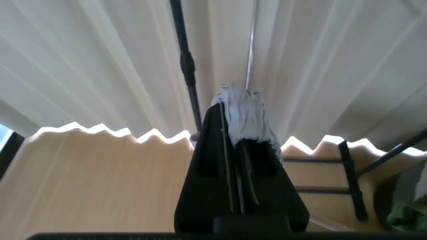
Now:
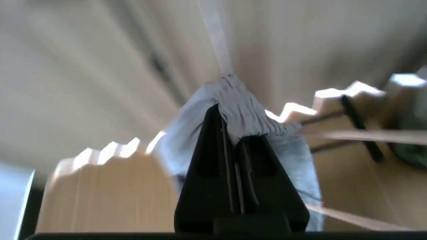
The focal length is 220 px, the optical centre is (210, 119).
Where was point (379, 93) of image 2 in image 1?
[378, 151]
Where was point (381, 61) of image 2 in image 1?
[392, 124]
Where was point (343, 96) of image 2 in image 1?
[343, 144]
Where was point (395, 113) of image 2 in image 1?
[389, 176]
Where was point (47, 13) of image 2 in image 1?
out of view
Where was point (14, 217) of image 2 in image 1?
out of view
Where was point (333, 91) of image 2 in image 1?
[338, 139]
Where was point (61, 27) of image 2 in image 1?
out of view
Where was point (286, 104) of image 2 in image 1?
[290, 137]
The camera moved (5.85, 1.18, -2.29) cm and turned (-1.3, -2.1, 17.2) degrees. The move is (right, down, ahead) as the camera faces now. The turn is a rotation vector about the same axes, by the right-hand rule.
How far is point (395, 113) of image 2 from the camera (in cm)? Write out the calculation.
Same point in image 1: (389, 176)
Lens distortion: small
Without the rotation = (389, 176) rotated by (1.3, 2.1, -17.2) degrees = (411, 114)
Shift in x = 411 - 395 = 16 px
Pixels from centre = 411 - 210 = 201 px
Depth = (focal length * move right - pixels from centre * move ahead) / shift = (220 * 5.85 - 201 * (-2.29)) / 16 = (1287 - (-460.29)) / 16 = 1747.29 / 16 = 109.2 cm
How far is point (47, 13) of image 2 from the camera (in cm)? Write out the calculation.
Same point in image 1: out of view, so can't triangulate
Depth ~ 57.1 cm
